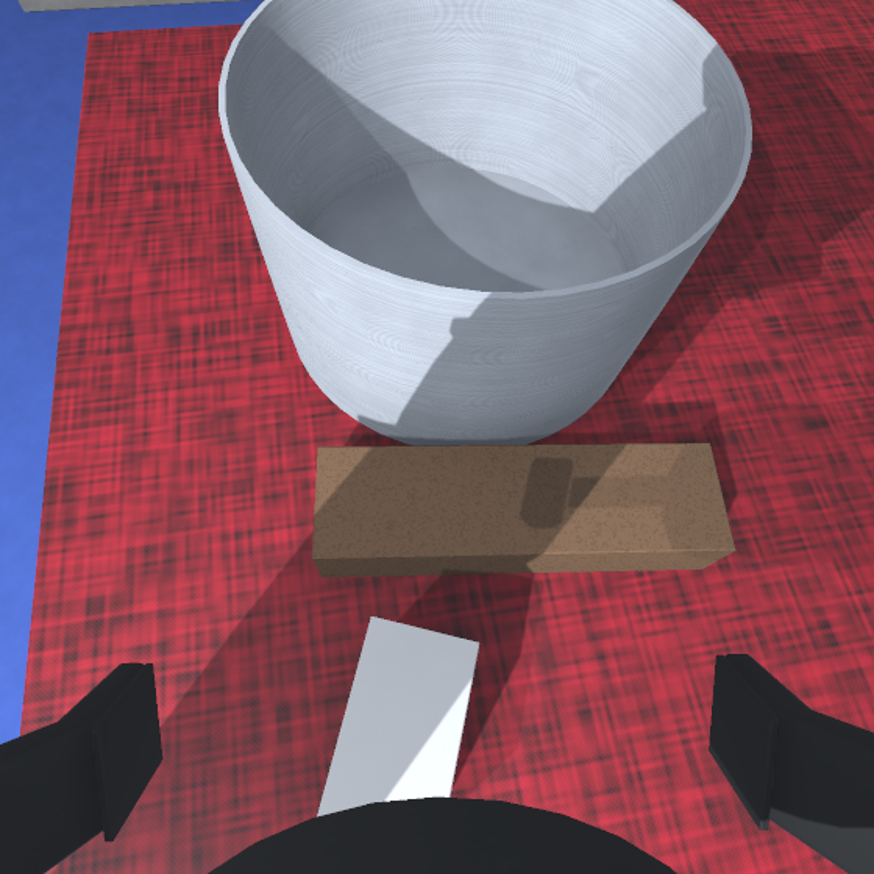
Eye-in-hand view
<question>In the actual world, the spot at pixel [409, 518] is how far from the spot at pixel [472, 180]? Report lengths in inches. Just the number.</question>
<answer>11</answer>
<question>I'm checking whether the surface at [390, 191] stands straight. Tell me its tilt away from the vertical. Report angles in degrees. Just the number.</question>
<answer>90</answer>
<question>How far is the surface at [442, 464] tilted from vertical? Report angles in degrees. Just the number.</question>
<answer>90</answer>
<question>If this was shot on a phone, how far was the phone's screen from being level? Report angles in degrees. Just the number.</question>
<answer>26</answer>
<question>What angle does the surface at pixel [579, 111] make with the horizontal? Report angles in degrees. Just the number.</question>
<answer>88</answer>
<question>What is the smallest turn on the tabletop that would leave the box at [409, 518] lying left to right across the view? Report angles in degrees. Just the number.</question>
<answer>2</answer>
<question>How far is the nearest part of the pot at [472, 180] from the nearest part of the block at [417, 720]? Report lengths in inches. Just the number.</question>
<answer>5</answer>
